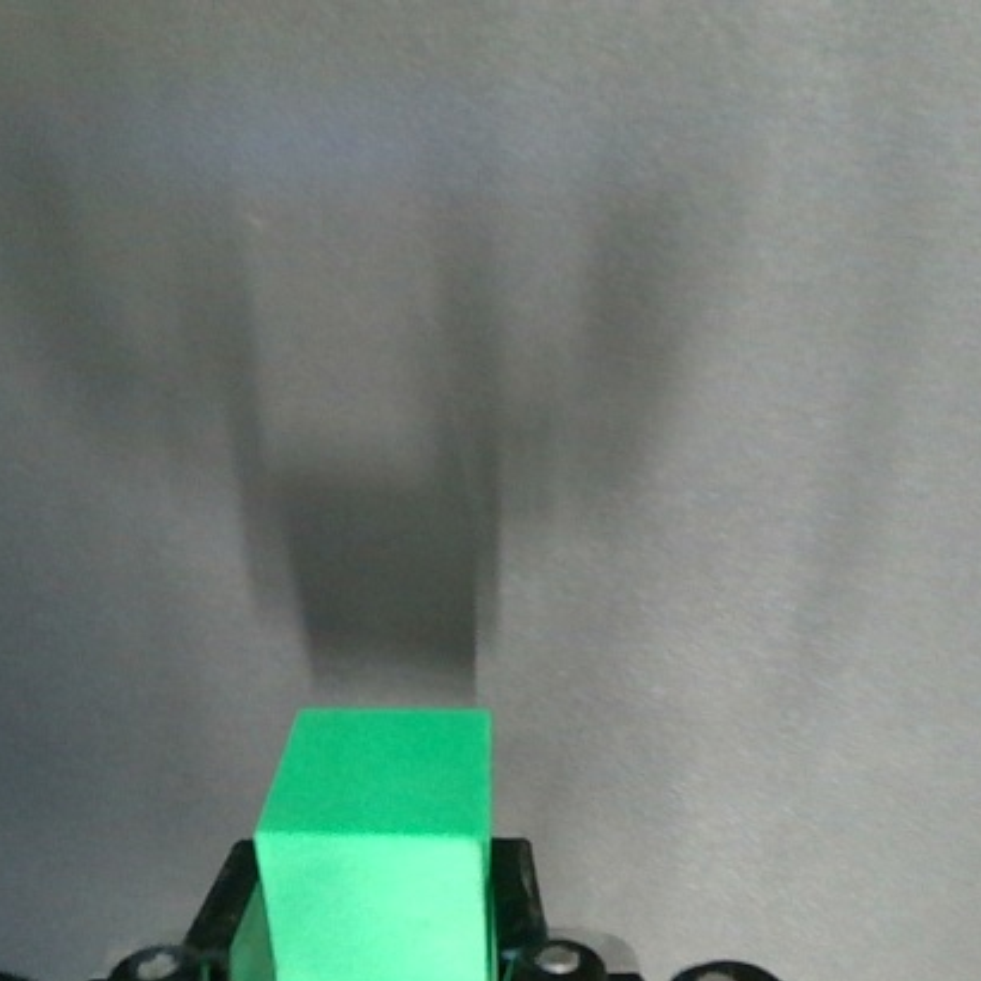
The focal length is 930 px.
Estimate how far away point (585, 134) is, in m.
0.15
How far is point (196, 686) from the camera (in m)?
0.21
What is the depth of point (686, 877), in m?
0.21
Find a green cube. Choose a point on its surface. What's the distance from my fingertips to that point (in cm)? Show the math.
Where the fingertips would meet: at (383, 932), depth: about 16.4 cm
Green cube: at (373, 836), depth: about 13.7 cm
Ahead = object depth - fingertip depth = 13.7 - 16.4 = -2.7 cm
Right of the fingertips: about 0.0 cm
Down from the fingertips: about -2.5 cm
Straight-line distance = sqrt(ahead^2 + right^2 + down^2) = sqrt((-2.7)^2 + 0.0^2 + (-2.5)^2) = 3.7 cm
